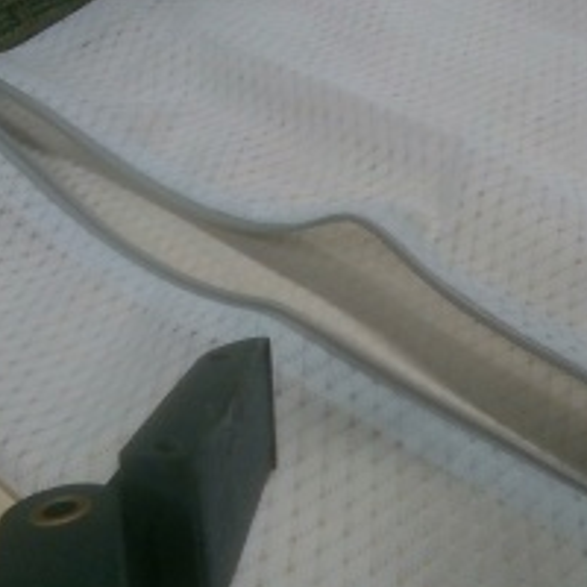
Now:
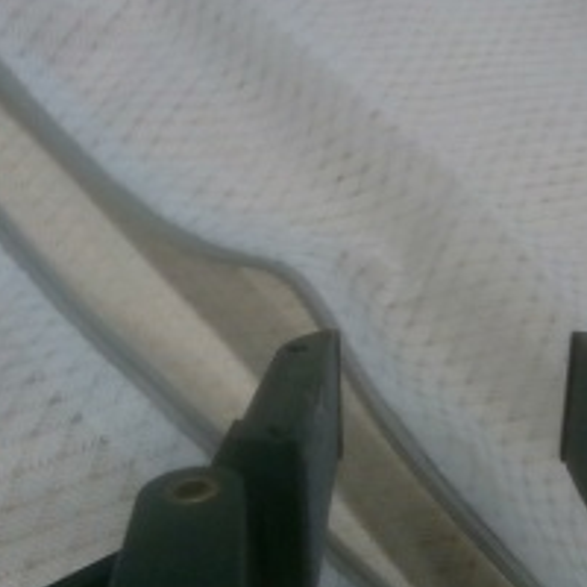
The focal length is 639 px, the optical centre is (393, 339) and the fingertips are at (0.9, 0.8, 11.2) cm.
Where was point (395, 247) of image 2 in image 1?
[429, 200]
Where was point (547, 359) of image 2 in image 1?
[585, 249]
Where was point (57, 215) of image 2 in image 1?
[175, 244]
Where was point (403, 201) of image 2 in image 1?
[426, 167]
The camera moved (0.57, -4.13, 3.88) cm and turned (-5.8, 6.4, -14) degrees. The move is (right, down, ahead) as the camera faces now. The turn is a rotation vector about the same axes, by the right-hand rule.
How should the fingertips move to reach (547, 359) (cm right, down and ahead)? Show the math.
Same point in image 1: (585, 249)
Lens distortion: small
Corrected for the turn = (585, 249) rotated by (5.8, -6.4, 14) degrees = (536, 226)
Disparity in y = 226 − 359 = -133 px
Pixels from centre = 226 − 339 = -113 px
Depth = (focal length × move down − pixels from centre × move ahead) ÷ disparity = (639 × (-4.13) − (-113) × 3.88) ÷ (-133) = (-2639.07 − (-438.44)) ÷ (-133) = -2200.63 ÷ (-133) = 16.5 cm
Right of the camera = (x − centre x) × depth ÷ focal length = (547 − 393) × 16.5 ÷ 639 = 4.0 cm
Down from the camera = (y − centre y) × depth ÷ focal length = (359 − 339) × 16.5 ÷ 639 = 0.5 cm
From the fingertips = (right, down, depth) − fingertips = (4.0, 0.5, 16.5) − (0.9, 0.8, 11.2) = (3.1, -0.3, 5.3) cm
Would the fingertips close on that exact spot? no
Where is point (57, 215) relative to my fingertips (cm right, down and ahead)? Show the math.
Same point in image 1: (175, 244)
Lens distortion: small
Corrected for the turn = (175, 244) rotated by (5.8, -6.4, 14) degrees = (126, 108)
Disparity in y = 108 − 215 = -107 px
Pixels from centre = 108 − 339 = -231 px
Depth = (focal length × move down − pixels from centre × move ahead) ÷ disparity = (639 × (-4.13) − (-231) × 3.88) ÷ (-107) = (-2639.07 − (-896.28)) ÷ (-107) = -1742.79 ÷ (-107) = 16.3 cm
Right of the camera = (x − centre x) × depth ÷ focal length = (57 − 393) × 16.3 ÷ 639 = -8.6 cm
Down from the camera = (y − centre y) × depth ÷ focal length = (215 − 339) × 16.3 ÷ 639 = -3.2 cm
From the fingertips = (right, down, depth) − fingertips = (-8.6, -3.2, 16.3) − (0.9, 0.8, 11.2) = (-9.5, -4.0, 5.1) cm
Would the fingertips close on that exact spot? no
